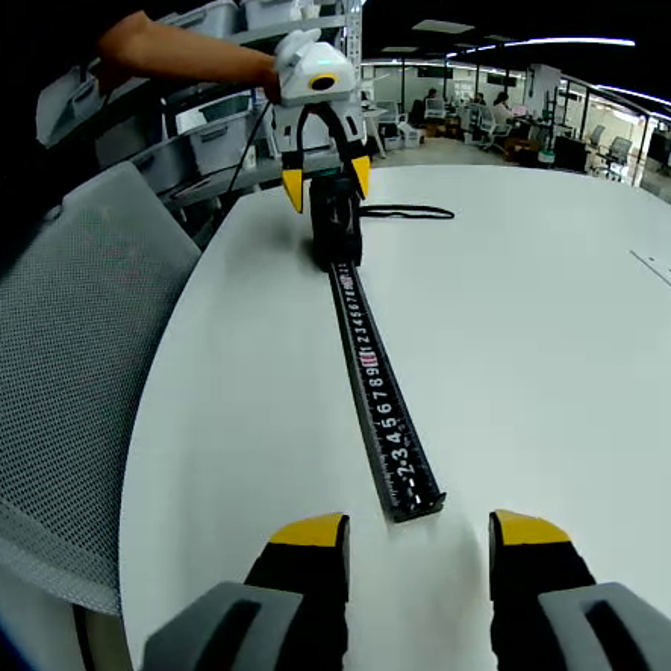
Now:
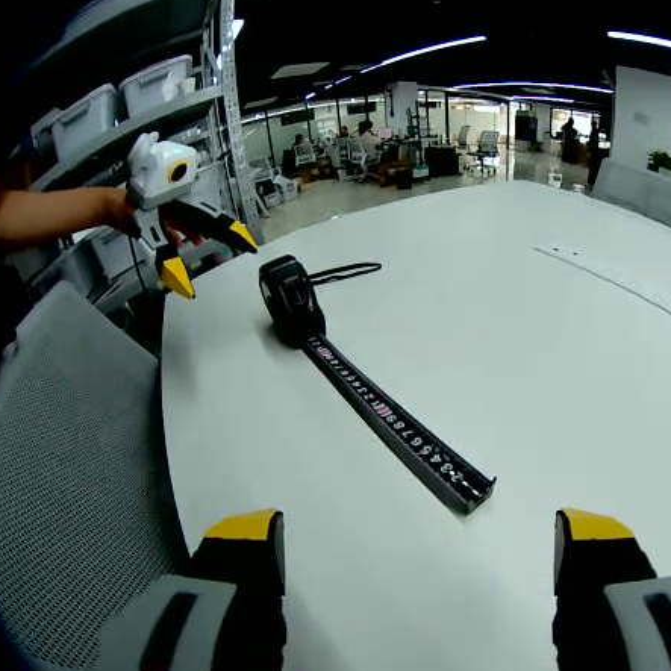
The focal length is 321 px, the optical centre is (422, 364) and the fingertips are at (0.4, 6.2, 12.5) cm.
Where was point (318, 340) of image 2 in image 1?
[348, 267]
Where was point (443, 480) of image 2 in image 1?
[384, 469]
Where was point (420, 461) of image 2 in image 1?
[373, 435]
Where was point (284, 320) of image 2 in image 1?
[321, 237]
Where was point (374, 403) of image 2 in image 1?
[365, 349]
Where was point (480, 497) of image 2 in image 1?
[419, 510]
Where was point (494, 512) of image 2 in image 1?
[431, 530]
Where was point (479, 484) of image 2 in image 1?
[425, 491]
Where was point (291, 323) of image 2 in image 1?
[326, 242]
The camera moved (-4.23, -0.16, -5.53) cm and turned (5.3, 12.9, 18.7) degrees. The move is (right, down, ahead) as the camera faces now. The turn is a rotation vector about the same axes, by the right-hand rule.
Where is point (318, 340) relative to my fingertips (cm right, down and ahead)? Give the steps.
Match in image 1: (348, 267)
Lens distortion: small
With the camera's turn undone = (348, 267) rotated by (-5.3, -12.9, -18.7) degrees = (245, 334)
Disparity in x = 245 - 318 = -73 px
Pixels from centre = 245 - 422 = -177 px
Depth = (focal length * move right - pixels from centre * move ahead) / disparity = (321 * (-4.23) - (-177) * (-5.53)) / (-73) = (-1357.83 - 978.81) / (-73) = -2336.64 / (-73) = 32.0 cm
Right of the camera ~ -10.8 cm
Down from the camera ~ -2.6 cm
From the fingertips = (right, down, depth) - fingertips = (-10.8, -2.6, 32.0) - (0.4, 6.2, 12.5) = (-11.2, -8.8, 19.5) cm
Is that point where the fingertips would close? no
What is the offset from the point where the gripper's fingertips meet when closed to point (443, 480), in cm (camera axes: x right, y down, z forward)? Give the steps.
Match in image 1: (384, 469)
Lens distortion: small
With the camera's turn undone = (384, 469) rotated by (-5.3, -12.9, -18.7) degrees = (351, 527)
Disparity in x = 351 - 443 = -92 px
Pixels from centre = 351 - 422 = -71 px
Depth = (focal length * move right - pixels from centre * move ahead) / disparity = (321 * (-4.23) - (-71) * (-5.53)) / (-92) = (-1357.83 - 392.63) / (-92) = -1750.46 / (-92) = 19.0 cm
Right of the camera ~ 1.3 cm
Down from the camera ~ 7.2 cm
From the fingertips = (right, down, depth) - fingertips = (1.3, 7.2, 19.0) - (0.4, 6.2, 12.5) = (0.9, 1.0, 6.5) cm
Is that point where the fingertips would close? no
